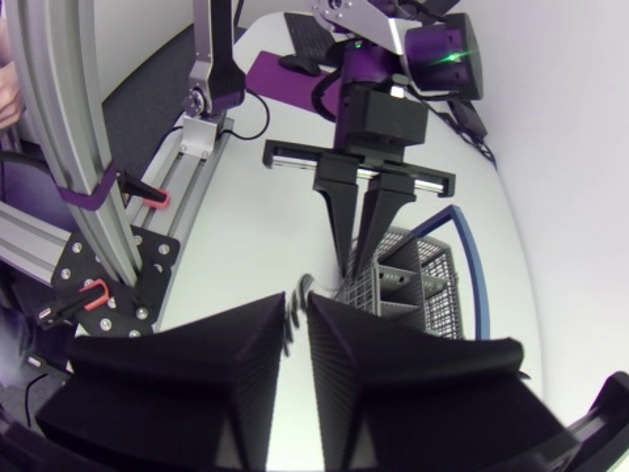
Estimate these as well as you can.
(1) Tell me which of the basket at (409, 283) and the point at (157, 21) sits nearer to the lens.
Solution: The basket at (409, 283).
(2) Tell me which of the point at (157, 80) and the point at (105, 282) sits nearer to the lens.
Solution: The point at (105, 282).
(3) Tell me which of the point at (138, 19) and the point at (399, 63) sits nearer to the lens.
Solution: The point at (399, 63).
